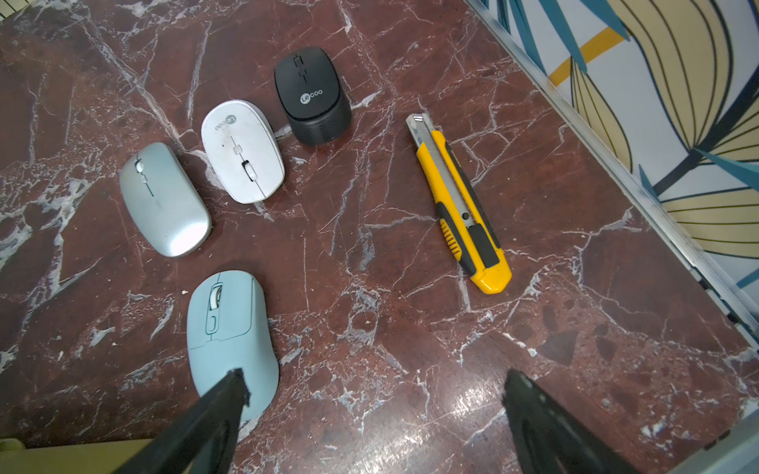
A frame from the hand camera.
1. fingertips to the right of the pale blue oval plastic mouse at <227, 326>? Return a boolean.
True
2. Considering only the image's vertical axis, to reach the silver mouse at <170, 214>, which way does the pale blue oval plastic mouse at <227, 326> need to move?
Up.
3. Horizontally, does moving the gripper right lead away from the silver mouse at <170, 214>? Return a boolean.
True
